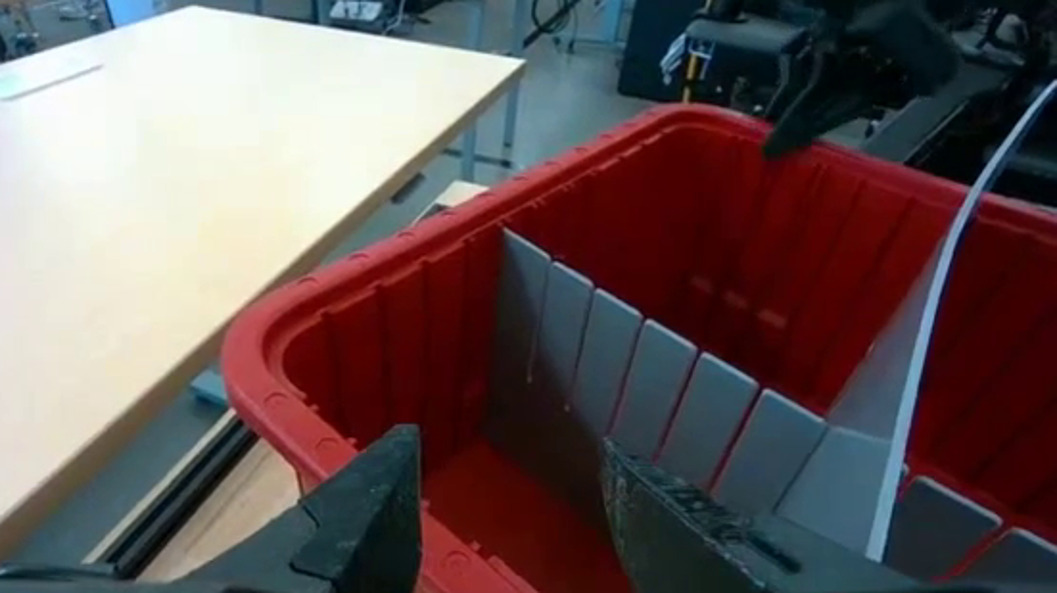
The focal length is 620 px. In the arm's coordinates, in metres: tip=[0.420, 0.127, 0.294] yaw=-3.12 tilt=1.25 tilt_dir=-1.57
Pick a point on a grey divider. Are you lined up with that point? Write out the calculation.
Grey divider: at (781, 432)
Going straight down, the gripper lands: below the picture
Offset right in the picture ≈ 0.152 m
Offset up in the picture ≈ 0.126 m
Picture right, in the arm's axes = (cos(yaw), sin(yaw)) = (cos(-3.12), sin(-3.12)) = (-1.000, -0.022)
Picture up, in the arm's axes = (-sin(yaw), cos(yaw)) = (0.022, -1.000)
Move = offset right · picture right + offset up · picture up = 0.152 · (-1.000, -0.022) + 0.126 · (0.022, -1.000) = (-0.149, -0.129) m
New position = tip + move = (0.420, 0.127) + (-0.149, -0.129) = (0.271, -0.002) m
Distance to move = √((-0.149)² + (-0.129)²) = 0.197 m
Lined up (within 0.02 m)? 0.197 ≥ 0.02, so no
